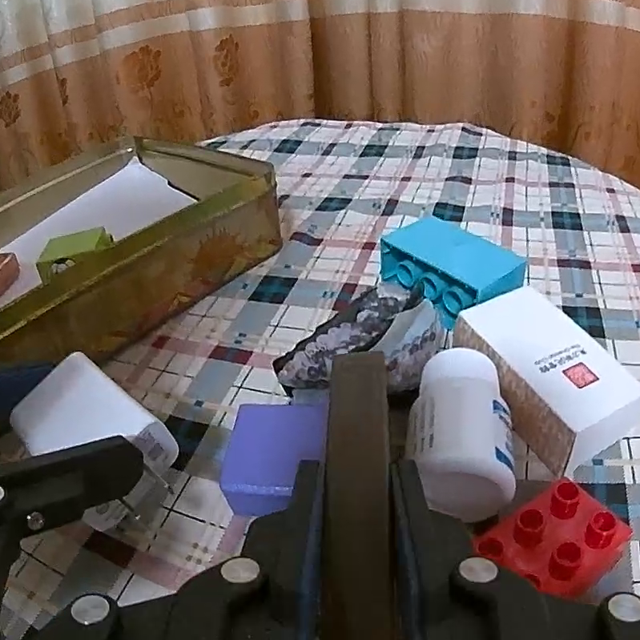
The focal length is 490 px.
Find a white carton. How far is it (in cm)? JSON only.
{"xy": [575, 401], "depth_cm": 15.6}
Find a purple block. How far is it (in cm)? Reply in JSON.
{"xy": [272, 437], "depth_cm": 16.5}
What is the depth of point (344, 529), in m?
0.106
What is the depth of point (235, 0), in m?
0.578
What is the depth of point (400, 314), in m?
0.174
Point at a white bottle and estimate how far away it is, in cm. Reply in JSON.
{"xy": [459, 419], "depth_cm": 14.6}
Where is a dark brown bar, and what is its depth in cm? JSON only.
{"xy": [356, 596], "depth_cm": 9.9}
